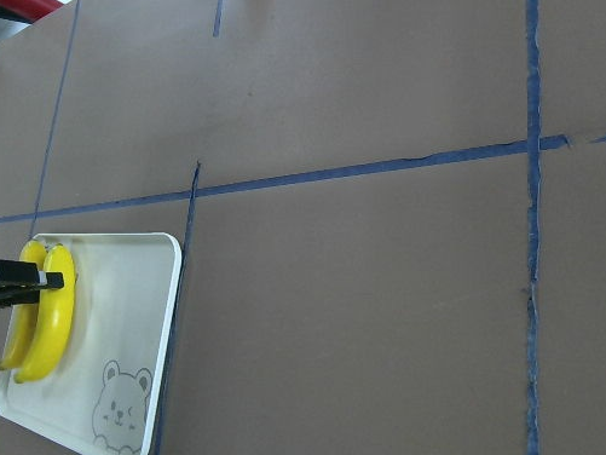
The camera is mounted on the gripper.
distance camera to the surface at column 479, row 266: 16.5 in.
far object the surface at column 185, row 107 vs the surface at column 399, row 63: The surface at column 185, row 107.
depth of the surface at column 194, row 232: 25.8 in.
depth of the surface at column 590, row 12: 15.8 in.
